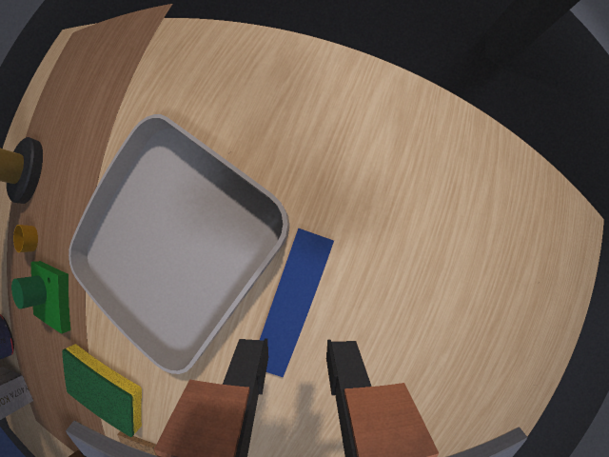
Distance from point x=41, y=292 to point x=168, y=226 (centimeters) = 19.2 cm
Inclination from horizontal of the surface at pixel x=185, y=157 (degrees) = 0°
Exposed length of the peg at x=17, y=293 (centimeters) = 3.6 cm
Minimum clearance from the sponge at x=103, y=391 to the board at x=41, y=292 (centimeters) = 1.6 cm
